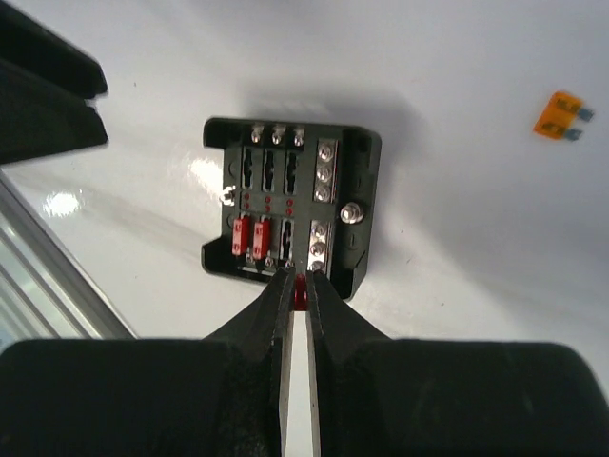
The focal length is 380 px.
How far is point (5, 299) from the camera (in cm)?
34.6
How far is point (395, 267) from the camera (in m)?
0.21
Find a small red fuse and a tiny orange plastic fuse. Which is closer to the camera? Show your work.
Small red fuse: at (242, 224), depth ≈ 20.3 cm
Tiny orange plastic fuse: at (563, 107), depth ≈ 16.5 cm
Compare the depths: 16.5 < 20.3
Closer to the camera: tiny orange plastic fuse
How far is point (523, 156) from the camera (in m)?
0.18
